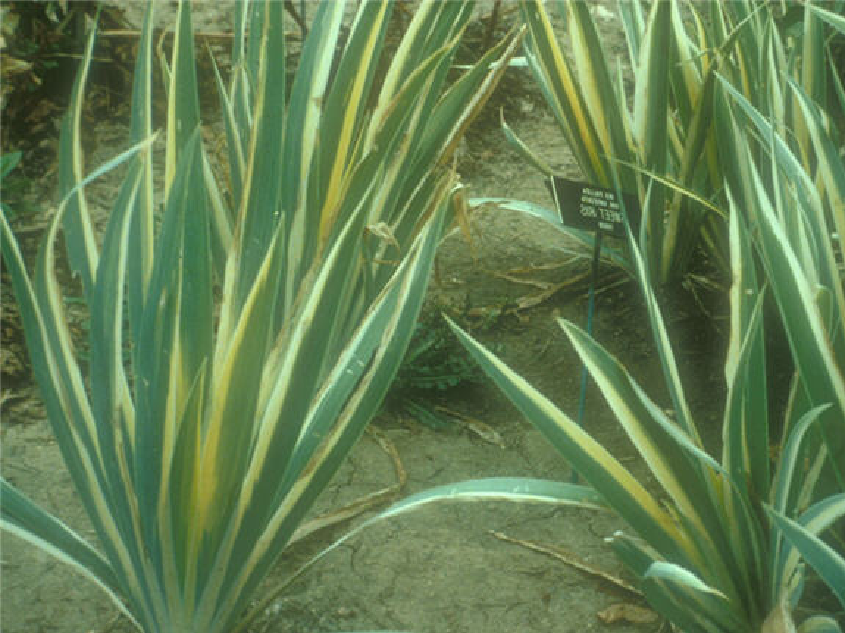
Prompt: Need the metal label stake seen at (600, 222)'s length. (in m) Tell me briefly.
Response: Estimated 0.32 m.

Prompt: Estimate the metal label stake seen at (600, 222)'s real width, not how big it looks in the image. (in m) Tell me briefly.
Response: I'd estimate 0.08 m.

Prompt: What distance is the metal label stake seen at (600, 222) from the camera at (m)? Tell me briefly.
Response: Maybe 1.70 m.

